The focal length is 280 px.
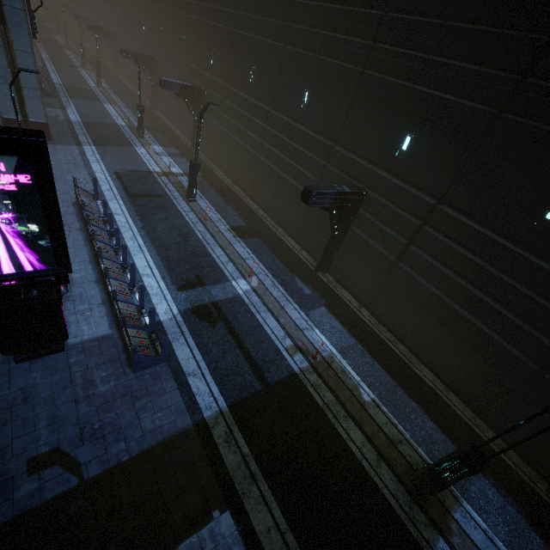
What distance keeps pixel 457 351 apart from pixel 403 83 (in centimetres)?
1084

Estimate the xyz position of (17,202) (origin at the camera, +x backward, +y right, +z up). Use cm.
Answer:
(-544, -509, 144)

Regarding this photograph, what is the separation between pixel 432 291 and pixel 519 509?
7.17 meters

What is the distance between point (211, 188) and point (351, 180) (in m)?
10.7

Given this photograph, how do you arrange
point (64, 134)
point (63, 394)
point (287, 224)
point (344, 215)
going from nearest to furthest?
1. point (63, 394)
2. point (344, 215)
3. point (287, 224)
4. point (64, 134)

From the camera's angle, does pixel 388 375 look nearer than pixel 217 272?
Yes

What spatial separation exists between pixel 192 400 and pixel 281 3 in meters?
19.8

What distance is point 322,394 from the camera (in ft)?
31.4

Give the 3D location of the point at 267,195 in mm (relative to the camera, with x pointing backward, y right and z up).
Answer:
(-18984, -504, 5488)

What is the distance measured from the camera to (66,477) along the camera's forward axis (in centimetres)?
613

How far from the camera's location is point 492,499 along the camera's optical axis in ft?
27.8

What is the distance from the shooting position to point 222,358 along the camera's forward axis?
9.52 meters

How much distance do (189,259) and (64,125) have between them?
17819 mm

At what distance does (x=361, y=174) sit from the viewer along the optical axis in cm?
1285

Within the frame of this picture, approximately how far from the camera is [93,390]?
762 centimetres

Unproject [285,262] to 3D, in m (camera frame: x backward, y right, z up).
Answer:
(-15.27, 0.60, 0.69)

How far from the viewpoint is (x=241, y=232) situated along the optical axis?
1639 cm

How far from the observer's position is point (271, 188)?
728 inches

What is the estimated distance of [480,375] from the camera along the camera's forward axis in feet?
34.7

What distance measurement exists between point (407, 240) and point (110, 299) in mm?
12019

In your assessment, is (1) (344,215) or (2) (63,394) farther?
(1) (344,215)

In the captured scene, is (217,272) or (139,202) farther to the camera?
(139,202)

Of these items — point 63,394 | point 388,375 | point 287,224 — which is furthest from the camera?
point 287,224
